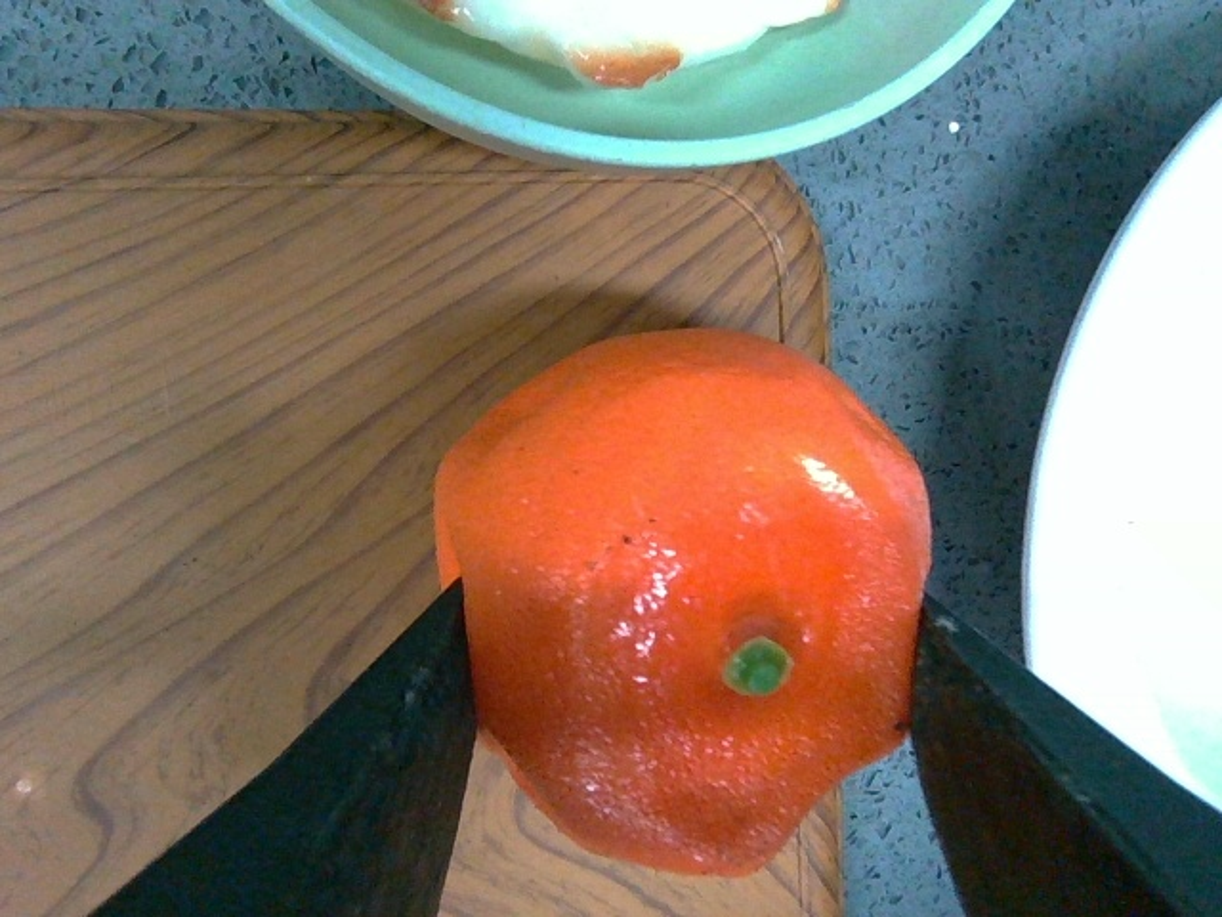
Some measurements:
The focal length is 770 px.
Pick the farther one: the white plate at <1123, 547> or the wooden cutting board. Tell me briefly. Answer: The white plate is deeper.
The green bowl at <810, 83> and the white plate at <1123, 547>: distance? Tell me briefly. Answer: Roughly 4.3 inches in a straight line.
